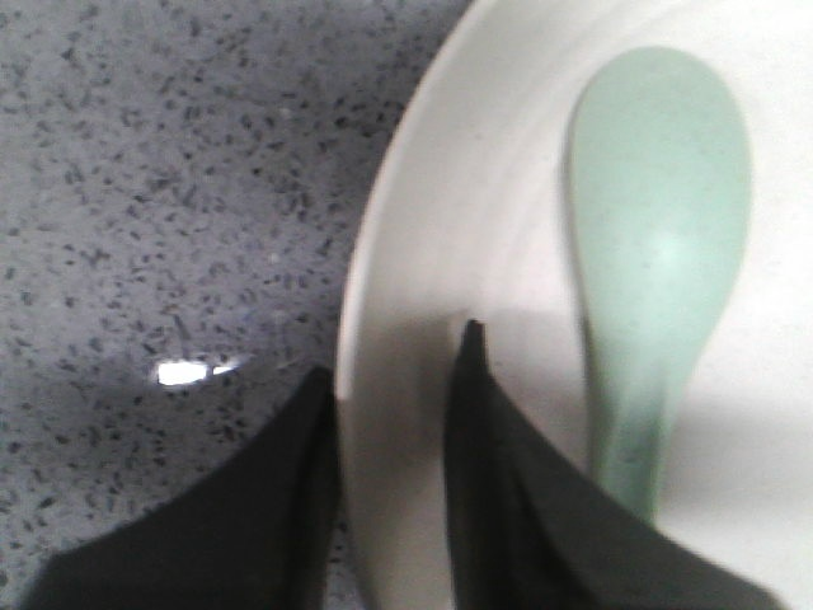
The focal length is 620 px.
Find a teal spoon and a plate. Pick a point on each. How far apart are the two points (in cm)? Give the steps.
Teal spoon: pixel (658, 140), depth ≈ 12.9 cm
Plate: pixel (464, 238), depth ≈ 12.7 cm
Gap across the image ≈ 4.5 cm
Depth gap = 12.9 - 12.7 = 0.2 cm
Distance = sqrt(gap across the image^2 + depth gap^2) = sqrt(4.5^2 + 0.2^2) = 4.5 cm
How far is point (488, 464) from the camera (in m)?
0.094
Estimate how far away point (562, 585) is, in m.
0.065
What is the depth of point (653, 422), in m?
0.134
